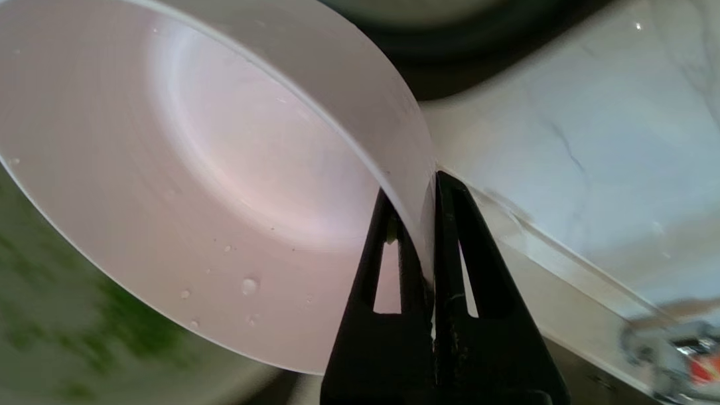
Along the viewing direction, how far away is the tap at 679,338? Tell me briefly.
Answer:
About 22.4 inches.
Tell me the distance from the viewpoint to the spot at 693,354. Tell me briefly.
Answer:
Estimated at 22.4 inches.
Let me know the depth of the spot at 699,356. Answer in a sentence.
Answer:
Its depth is about 22.2 inches.
